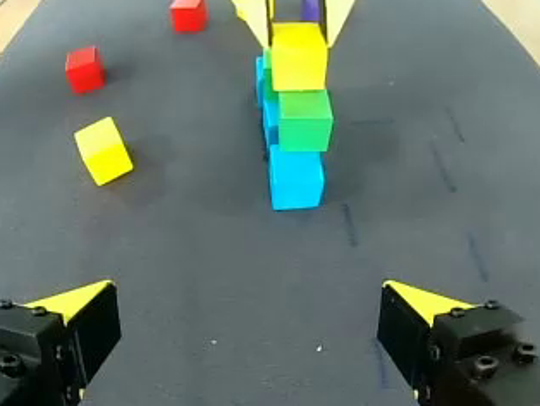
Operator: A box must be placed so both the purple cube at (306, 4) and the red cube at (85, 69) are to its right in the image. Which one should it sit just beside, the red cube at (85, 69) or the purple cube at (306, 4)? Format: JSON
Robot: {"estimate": "the red cube"}
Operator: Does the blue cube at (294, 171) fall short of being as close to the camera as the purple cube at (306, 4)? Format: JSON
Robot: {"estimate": "no"}
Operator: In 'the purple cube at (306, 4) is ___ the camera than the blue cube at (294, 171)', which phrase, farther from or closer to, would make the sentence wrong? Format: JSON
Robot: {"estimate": "closer to"}
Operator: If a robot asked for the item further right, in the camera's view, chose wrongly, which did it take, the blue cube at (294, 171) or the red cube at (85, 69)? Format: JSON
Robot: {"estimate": "the red cube"}
